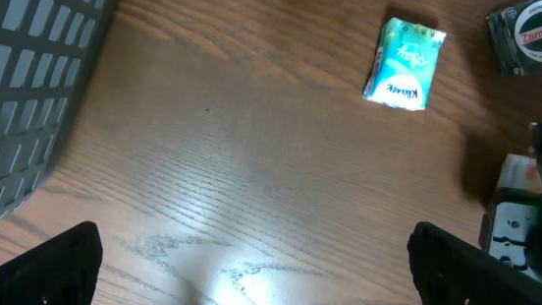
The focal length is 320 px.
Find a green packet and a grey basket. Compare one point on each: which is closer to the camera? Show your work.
Green packet: at (525, 25), depth ≈ 28.6 cm
Grey basket: at (26, 1), depth ≈ 18.2 cm
Compare the depths: 18.2 < 28.6
Closer to the camera: grey basket
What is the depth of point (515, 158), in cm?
30.6
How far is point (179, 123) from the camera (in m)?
0.329
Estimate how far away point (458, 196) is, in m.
0.324
